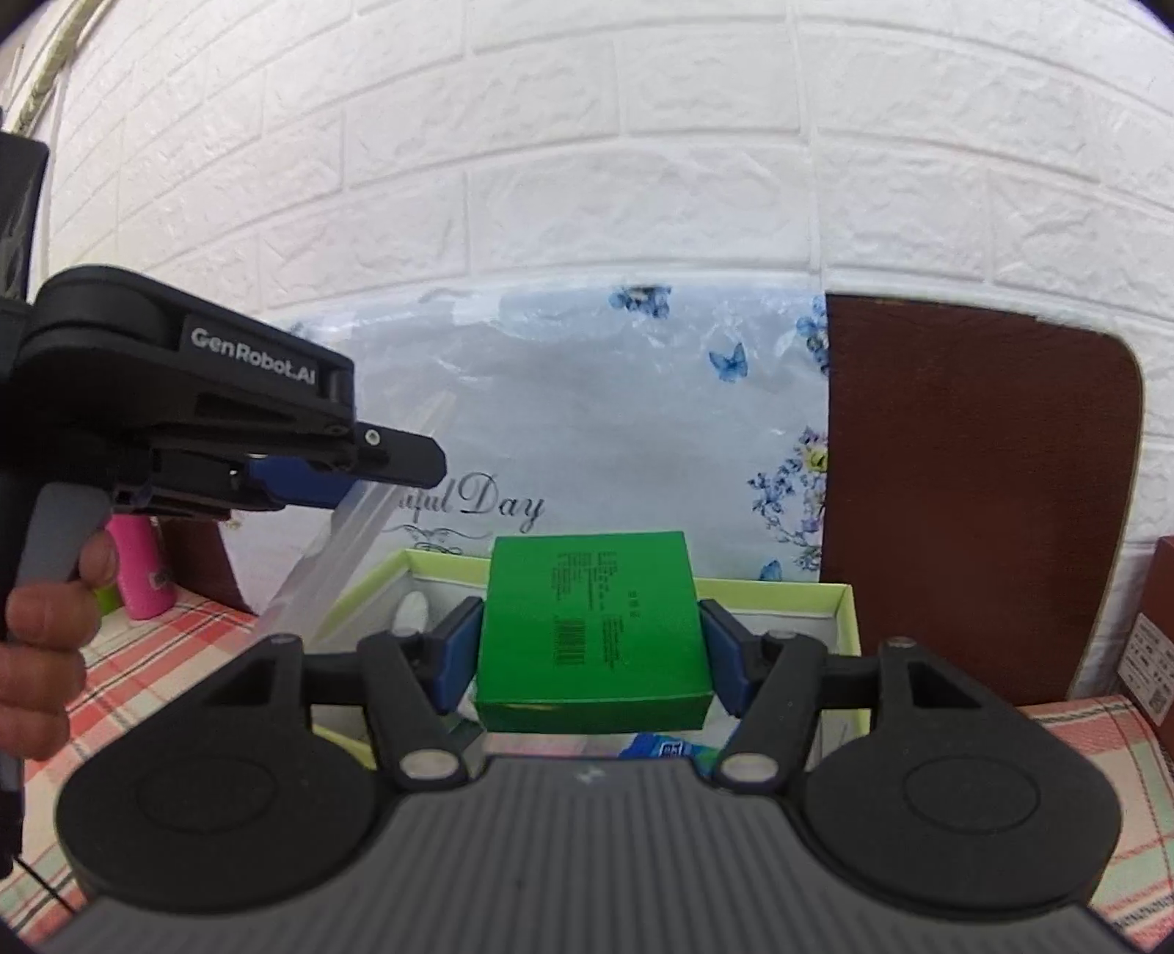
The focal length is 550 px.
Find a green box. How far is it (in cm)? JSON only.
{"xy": [593, 643], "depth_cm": 12.2}
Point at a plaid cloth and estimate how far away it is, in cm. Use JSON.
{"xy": [140, 664], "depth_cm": 33.7}
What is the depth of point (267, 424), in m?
0.12
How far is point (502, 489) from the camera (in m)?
0.31
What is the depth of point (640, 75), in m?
0.24
